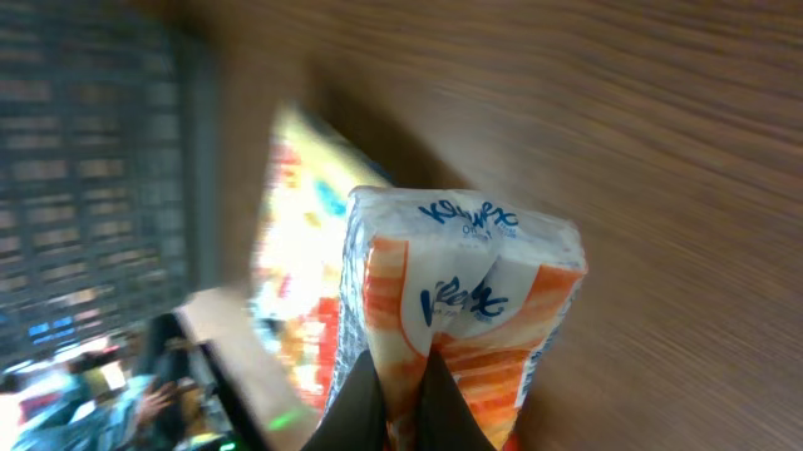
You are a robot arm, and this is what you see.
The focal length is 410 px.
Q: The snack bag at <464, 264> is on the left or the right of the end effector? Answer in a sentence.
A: Relative to my fingers, the snack bag at <464, 264> is on my right.
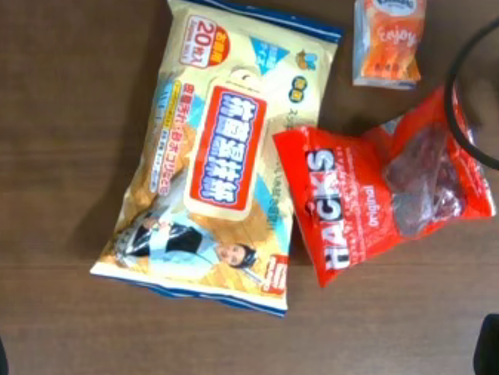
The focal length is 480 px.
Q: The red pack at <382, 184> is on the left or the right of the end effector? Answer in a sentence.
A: Relative to my fingers, the red pack at <382, 184> is on my right.
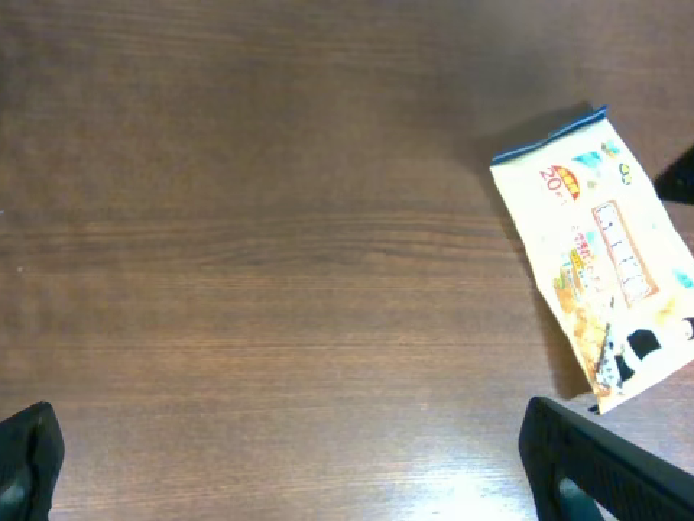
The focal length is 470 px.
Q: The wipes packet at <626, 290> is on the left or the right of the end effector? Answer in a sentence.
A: Relative to my fingers, the wipes packet at <626, 290> is on my right.
